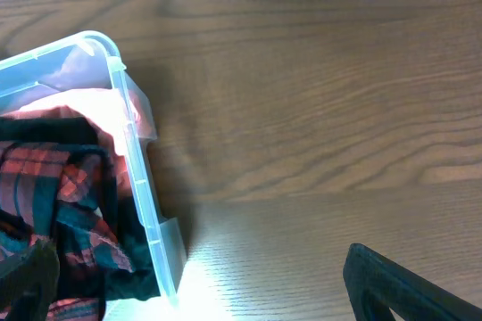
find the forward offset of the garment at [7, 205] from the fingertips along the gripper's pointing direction Around 12.3 cm.
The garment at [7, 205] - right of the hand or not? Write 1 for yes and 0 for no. 0
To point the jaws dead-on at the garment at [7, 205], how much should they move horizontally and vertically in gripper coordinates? Left: 15.8 cm; down: 6.0 cm.
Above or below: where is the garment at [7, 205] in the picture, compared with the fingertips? Above.
